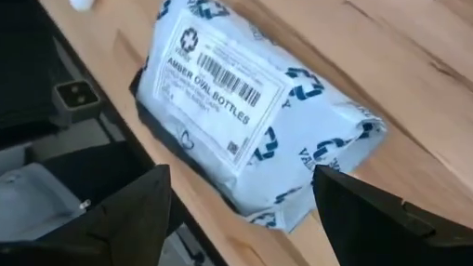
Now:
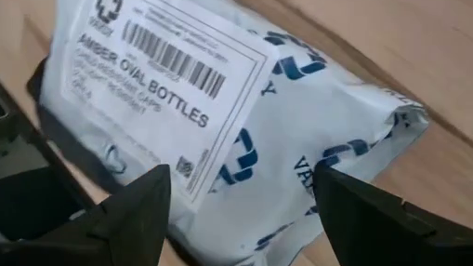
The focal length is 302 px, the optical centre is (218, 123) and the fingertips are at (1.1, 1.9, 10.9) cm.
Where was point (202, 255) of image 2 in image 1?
[239, 203]
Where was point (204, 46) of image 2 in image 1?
[249, 73]
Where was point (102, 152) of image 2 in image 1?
[178, 135]
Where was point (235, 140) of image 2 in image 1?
[265, 133]
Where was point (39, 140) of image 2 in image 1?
[121, 122]
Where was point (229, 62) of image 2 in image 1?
[263, 85]
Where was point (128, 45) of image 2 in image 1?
[200, 68]
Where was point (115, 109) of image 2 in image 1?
[189, 107]
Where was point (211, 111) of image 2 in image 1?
[251, 114]
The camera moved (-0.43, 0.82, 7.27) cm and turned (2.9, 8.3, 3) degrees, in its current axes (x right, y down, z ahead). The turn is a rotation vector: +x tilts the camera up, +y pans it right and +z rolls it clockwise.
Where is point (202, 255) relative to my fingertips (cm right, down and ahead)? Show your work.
Match in image 1: (239, 203)
Lens distortion: small
Without the rotation = (239, 203) rotated by (-2.9, -8.3, -3) degrees = (200, 219)
Parallax in y = 219 − 255 = -36 px
Pixels from centre = 219 − 123 = 96 px
Depth = (focal length × move down − pixels from centre × move ahead) / parallax = (302 × 0.82 − 96 × 7.27) / (-36) = (247.64 − 697.92) / (-36) = -450.28 / (-36) = 12.5 cm
Right of the camera = (x − centre x) × depth / focal length = (202 − 218) × 12.5 / 302 = -0.7 cm
Down from the camera = (y − centre y) × depth / focal length = (255 − 123) × 12.5 / 302 = 5.5 cm
From the fingertips = (right, down, depth) − fingertips = (-0.7, 5.5, 12.5) − (1.1, 1.9, 10.9) = (-1.8, 3.6, 1.6) cm
Is that point where the fingertips would close? no
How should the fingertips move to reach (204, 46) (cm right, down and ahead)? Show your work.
Match in image 1: (249, 73)
Lens distortion: small
Without the rotation = (249, 73) rotated by (-2.9, -8.3, -3) degrees = (203, 88)
Parallax in y = 88 − 46 = 42 px
Pixels from centre = 88 − 123 = -35 px
Depth = (focal length × move down − pixels from centre × move ahead) / parallax = (302 × 0.82 − (-35) × 7.27) / 42 = (247.64 − (-254.45)) / 42 = 502.09 / 42 = 12.0 cm
Right of the camera = (x − centre x) × depth / focal length = (204 − 218) × 12.0 / 302 = -0.6 cm
Down from the camera = (y − centre y) × depth / focal length = (46 − 123) × 12.0 / 302 = -3.1 cm
From the fingertips = (right, down, depth) − fingertips = (-0.6, -3.1, 12.0) − (1.1, 1.9, 10.9) = (-1.7, -5.0, 1.1) cm
Is that point where the fingertips would close? no
